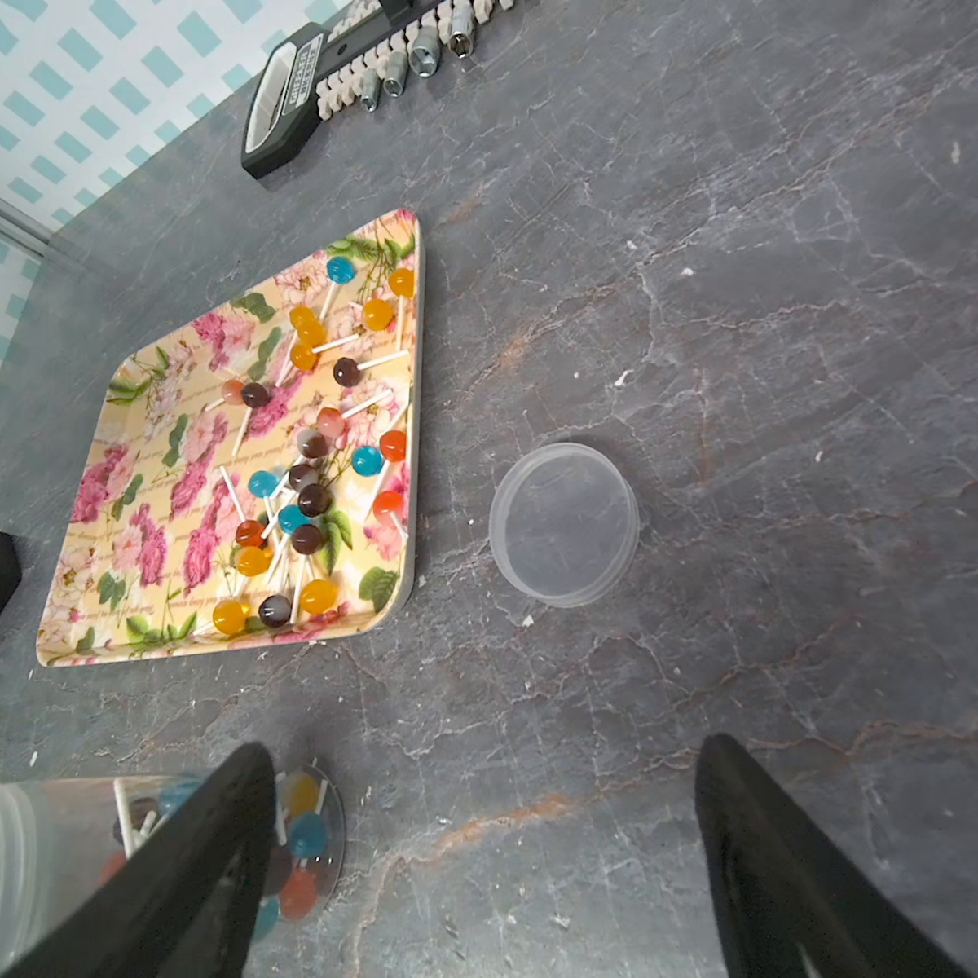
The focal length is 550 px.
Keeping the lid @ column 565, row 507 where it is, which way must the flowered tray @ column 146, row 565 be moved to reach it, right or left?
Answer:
right
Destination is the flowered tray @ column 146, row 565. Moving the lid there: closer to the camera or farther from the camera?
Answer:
farther
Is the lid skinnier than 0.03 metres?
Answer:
nope
